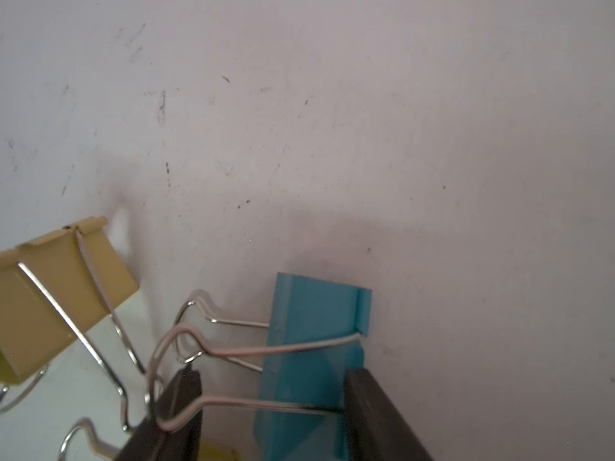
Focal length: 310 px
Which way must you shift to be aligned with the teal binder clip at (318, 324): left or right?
right
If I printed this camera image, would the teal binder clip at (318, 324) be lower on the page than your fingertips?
no
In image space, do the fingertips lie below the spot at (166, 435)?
no
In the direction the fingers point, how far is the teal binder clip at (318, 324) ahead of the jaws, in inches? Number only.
0.3
